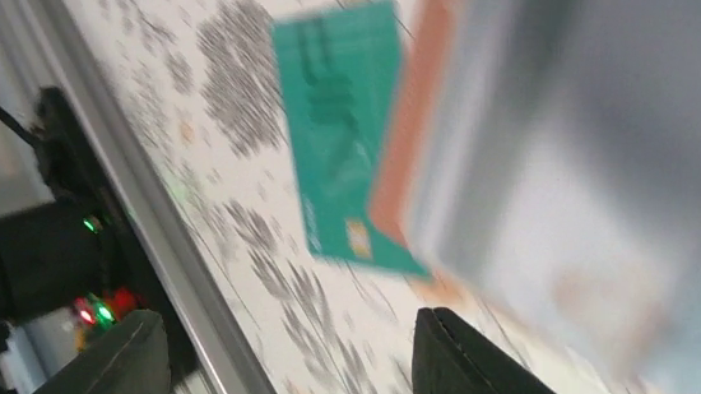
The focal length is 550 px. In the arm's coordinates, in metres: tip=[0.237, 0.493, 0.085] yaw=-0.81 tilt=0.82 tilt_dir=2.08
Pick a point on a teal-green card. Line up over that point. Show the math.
Teal-green card: pixel (338, 45)
Going straight down, the gripper lands at: (483, 231)
Offset right in the picture ≈ -0.056 m
Offset up in the picture ≈ 0.042 m
Picture right, in the arm's axes = (cos(yaw), sin(yaw)) = (cos(-0.81), sin(-0.81)) = (0.689, -0.724)
Picture up, in the arm's axes = (-sin(yaw), cos(yaw)) = (0.724, 0.689)
Move = offset right × picture right + offset up × picture up = -0.056 × (0.689, -0.724) + 0.042 × (0.724, 0.689) = (-0.008, 0.069) m
New position = tip + move = (0.237, 0.493) + (-0.008, 0.069) = (0.229, 0.562) m
Distance to move = √((-0.008)² + 0.069²) = 0.069 m
Already lined up (within 0.02 m)? 0.069 ≥ 0.02, so no
